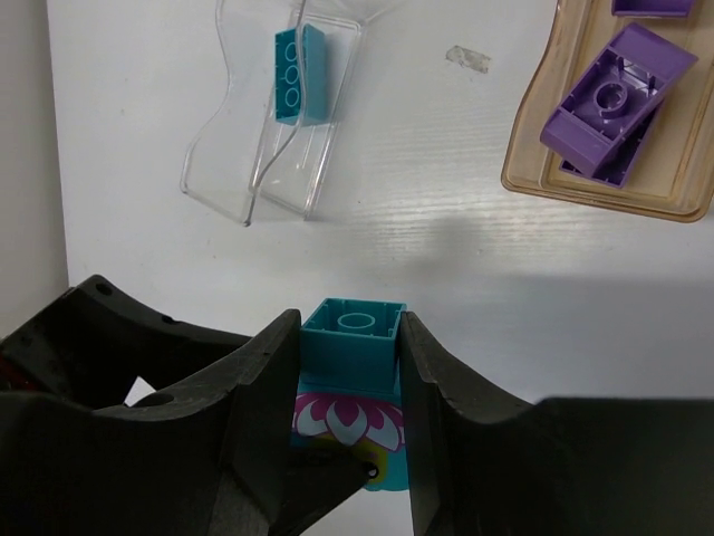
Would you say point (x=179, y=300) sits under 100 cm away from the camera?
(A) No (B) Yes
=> (B) Yes
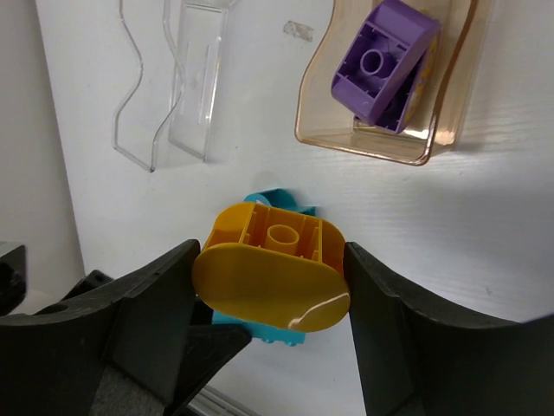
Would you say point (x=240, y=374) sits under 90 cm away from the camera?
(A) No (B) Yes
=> (B) Yes
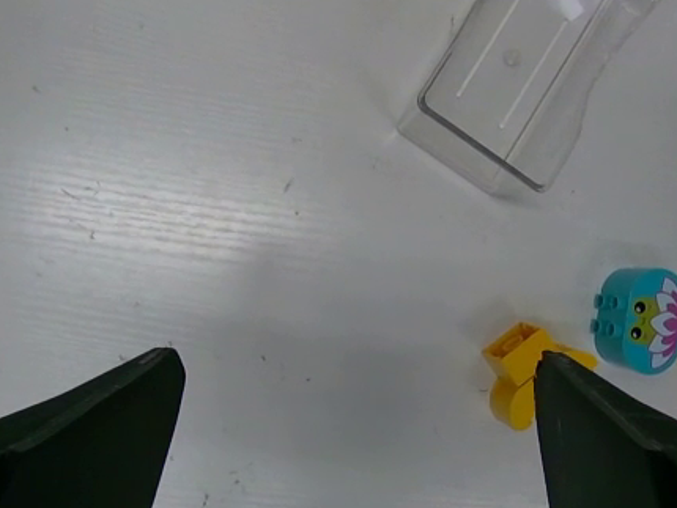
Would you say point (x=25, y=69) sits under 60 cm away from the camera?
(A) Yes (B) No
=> (A) Yes
